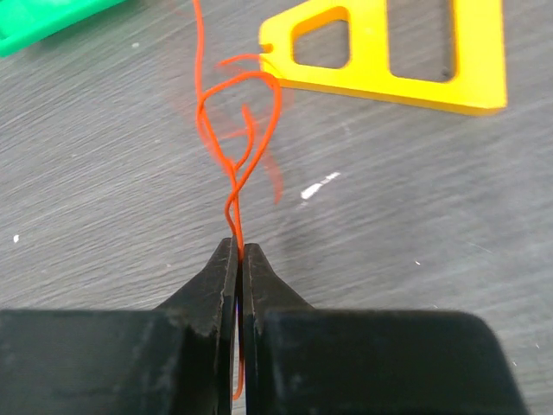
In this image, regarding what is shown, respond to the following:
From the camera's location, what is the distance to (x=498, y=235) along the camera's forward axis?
20.4 centimetres

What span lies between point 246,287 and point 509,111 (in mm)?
184

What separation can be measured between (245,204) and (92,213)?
11.6 centimetres

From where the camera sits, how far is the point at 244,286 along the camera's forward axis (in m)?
0.099

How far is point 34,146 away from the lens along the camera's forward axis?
274 mm

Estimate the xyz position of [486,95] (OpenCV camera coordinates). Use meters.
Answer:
(0.104, -0.056, 0.194)

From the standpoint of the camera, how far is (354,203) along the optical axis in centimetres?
22.1

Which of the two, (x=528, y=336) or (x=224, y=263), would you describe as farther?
(x=528, y=336)

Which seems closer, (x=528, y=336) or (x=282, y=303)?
(x=282, y=303)

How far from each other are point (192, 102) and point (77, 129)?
3.71 inches

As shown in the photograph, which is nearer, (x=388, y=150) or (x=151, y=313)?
(x=151, y=313)

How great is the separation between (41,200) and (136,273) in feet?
0.324

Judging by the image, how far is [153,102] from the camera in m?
0.253

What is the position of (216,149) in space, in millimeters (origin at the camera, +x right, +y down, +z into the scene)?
(-39, -37, 237)

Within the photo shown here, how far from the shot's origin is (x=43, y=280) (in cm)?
26.5

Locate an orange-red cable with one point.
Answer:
(235, 165)

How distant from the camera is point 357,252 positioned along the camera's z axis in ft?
0.718

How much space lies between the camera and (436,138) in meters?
0.213
